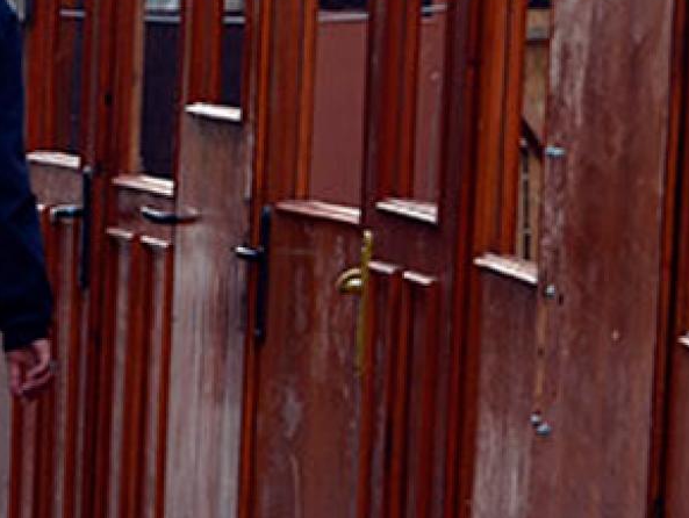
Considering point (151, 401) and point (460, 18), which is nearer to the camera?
point (460, 18)

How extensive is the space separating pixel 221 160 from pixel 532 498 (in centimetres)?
323

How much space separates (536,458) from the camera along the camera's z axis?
11.4 metres

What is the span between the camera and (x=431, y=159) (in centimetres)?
1284

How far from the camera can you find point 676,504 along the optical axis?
1021 centimetres

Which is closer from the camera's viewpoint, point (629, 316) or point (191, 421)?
point (629, 316)

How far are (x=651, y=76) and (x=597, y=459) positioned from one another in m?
0.71

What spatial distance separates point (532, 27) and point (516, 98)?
12 cm

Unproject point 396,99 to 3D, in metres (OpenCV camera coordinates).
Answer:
(0.09, -0.28, 13.07)

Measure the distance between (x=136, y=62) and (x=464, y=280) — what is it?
12.2 feet

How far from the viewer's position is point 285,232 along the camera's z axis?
554 inches

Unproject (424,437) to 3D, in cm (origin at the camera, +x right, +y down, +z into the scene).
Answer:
(13, 30, 1260)

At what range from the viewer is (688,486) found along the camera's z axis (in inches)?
398

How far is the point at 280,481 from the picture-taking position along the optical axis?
46.3 ft

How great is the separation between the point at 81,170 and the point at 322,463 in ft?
8.89

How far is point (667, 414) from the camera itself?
10298 mm

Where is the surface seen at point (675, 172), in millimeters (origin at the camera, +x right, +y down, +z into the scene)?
(453, -119, 10263)

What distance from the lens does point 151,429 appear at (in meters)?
15.5

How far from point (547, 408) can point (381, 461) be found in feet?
5.58

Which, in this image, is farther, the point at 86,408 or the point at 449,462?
the point at 86,408

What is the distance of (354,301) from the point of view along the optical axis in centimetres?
1327
